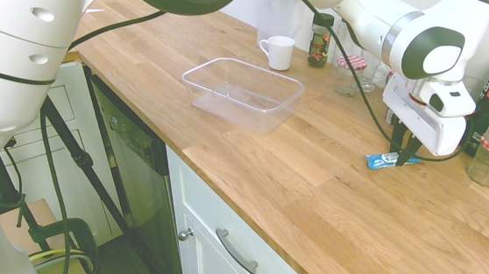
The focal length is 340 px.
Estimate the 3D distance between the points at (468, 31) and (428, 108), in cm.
13.6
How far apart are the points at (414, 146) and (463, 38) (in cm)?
23.2
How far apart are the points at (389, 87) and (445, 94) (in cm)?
15.6
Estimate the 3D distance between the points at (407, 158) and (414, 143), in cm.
4.0
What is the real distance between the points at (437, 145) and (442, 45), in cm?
18.8
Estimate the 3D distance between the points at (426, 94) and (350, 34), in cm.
16.5
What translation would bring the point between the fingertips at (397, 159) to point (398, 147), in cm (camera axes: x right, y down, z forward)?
0.2, -2.7, 0.0
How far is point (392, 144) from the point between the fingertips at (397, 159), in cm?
3.7
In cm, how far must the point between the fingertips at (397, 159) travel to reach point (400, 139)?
4.6
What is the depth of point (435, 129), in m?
0.60
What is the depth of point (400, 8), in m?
0.52
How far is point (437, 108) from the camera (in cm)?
57.2
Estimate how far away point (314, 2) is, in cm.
37.7
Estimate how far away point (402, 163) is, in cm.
70.8
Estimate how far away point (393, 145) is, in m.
0.73
